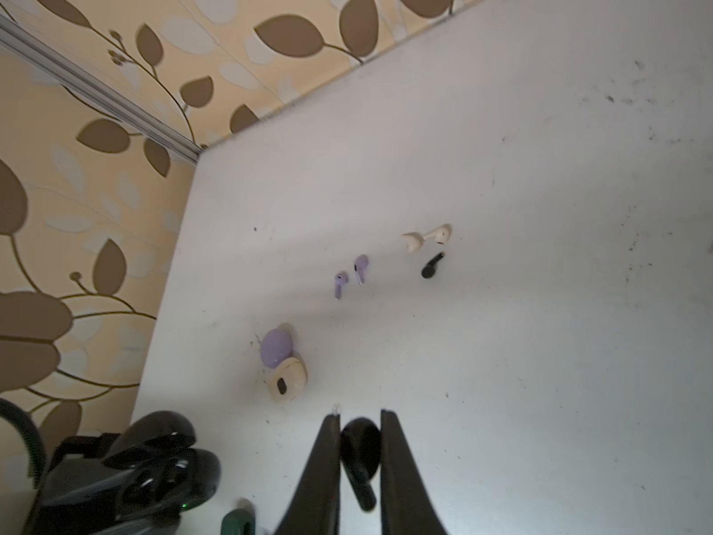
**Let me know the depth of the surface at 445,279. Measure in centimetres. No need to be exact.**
33 cm, roughly.

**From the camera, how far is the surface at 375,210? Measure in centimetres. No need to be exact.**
Depth: 40 cm.

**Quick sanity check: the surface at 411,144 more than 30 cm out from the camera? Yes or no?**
Yes.

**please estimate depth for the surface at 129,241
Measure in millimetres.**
About 672 mm from the camera.

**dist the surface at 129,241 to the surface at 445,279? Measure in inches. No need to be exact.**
About 27 in apart.

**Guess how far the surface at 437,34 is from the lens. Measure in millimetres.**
It's roughly 438 mm from the lens.

